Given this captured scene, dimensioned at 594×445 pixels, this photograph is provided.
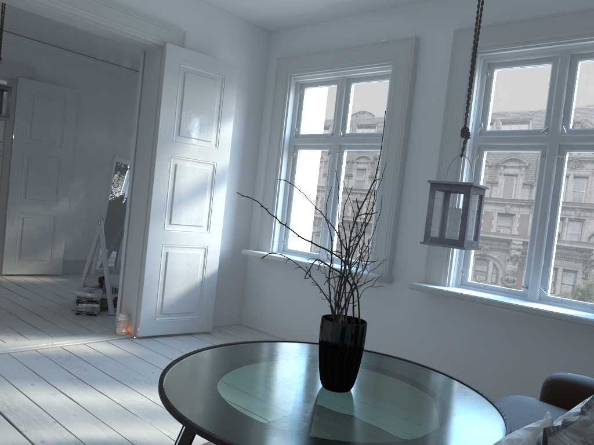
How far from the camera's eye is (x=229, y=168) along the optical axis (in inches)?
184

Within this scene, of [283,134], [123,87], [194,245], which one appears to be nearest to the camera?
[194,245]

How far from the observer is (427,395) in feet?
6.64

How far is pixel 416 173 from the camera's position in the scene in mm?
3800

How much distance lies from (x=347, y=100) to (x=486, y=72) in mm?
1189

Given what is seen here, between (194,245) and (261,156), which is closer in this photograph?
(194,245)

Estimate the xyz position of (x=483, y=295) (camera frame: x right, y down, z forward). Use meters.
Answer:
(1.19, 0.41, 3.29)

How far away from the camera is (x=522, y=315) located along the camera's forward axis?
129 inches

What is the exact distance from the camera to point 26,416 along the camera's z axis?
256cm

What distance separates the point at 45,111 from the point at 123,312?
3.29m

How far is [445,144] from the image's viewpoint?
11.8 ft

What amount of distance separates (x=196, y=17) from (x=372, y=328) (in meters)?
2.91

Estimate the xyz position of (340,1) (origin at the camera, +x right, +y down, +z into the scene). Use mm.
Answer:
(340, -1792, 3994)

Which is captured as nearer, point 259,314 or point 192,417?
point 192,417

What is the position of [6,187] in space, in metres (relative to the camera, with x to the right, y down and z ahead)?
(-3.45, -0.53, 6.12)

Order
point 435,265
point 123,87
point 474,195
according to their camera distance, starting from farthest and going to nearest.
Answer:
point 123,87, point 435,265, point 474,195

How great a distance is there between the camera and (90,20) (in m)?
3.61

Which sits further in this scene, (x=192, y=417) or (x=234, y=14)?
(x=234, y=14)

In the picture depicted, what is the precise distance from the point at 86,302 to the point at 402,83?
10.9ft

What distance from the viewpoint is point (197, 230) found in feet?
14.3

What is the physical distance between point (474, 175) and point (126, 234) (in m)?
2.79

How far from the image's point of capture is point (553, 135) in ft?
10.5

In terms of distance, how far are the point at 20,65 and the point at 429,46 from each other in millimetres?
4813
